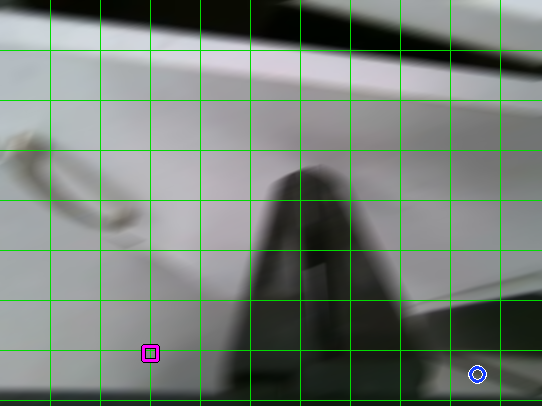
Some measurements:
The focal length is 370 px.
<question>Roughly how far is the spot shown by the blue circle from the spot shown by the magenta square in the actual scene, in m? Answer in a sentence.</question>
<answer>That's roughly 0.819 m.</answer>
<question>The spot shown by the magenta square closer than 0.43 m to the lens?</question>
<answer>No.</answer>
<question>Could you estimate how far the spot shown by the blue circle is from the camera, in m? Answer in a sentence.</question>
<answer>The camera is 0.893 m from the spot shown by the blue circle.</answer>
